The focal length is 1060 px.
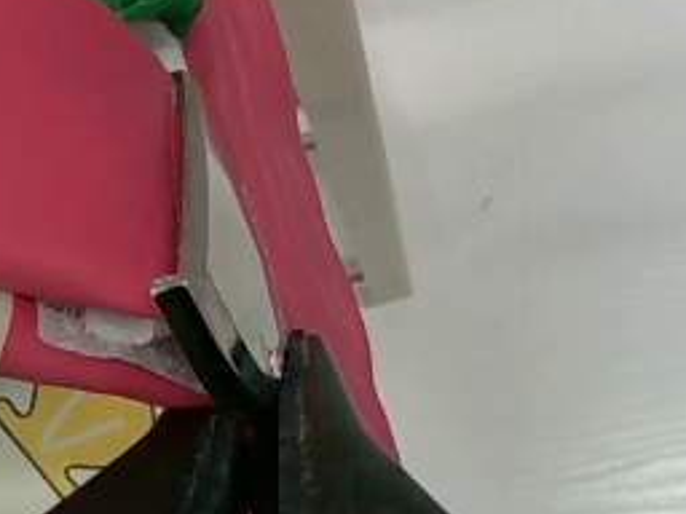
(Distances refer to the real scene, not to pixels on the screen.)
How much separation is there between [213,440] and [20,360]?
0.096ft

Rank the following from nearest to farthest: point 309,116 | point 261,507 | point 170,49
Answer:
1. point 261,507
2. point 170,49
3. point 309,116

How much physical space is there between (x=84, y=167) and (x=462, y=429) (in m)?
0.31

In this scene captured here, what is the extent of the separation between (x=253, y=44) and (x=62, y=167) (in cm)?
4.5

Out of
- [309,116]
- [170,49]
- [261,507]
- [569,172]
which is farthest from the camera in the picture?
[569,172]

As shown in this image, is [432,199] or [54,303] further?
[432,199]

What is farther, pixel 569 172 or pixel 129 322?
pixel 569 172

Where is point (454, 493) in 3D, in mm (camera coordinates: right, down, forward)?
(41, 89, 403)

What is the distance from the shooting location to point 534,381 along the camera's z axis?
0.41 m

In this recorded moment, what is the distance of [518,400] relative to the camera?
41.0 centimetres

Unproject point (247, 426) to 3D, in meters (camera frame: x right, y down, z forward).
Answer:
(-0.010, 0.018, 0.112)

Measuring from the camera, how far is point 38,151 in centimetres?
11.3

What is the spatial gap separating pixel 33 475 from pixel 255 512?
6.0cm

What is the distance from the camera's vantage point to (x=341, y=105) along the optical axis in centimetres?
25.4

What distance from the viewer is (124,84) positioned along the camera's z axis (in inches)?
4.74

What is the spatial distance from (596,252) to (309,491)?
348mm

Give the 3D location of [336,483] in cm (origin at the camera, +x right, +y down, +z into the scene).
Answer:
(-0.1, 2.0, 9.3)

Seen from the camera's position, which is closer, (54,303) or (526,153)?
(54,303)

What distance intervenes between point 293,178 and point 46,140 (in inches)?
1.92

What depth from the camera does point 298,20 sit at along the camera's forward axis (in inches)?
8.42

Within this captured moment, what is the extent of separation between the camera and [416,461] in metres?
0.41

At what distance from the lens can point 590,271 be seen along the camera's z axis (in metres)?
0.42

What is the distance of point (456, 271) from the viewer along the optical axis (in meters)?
0.43
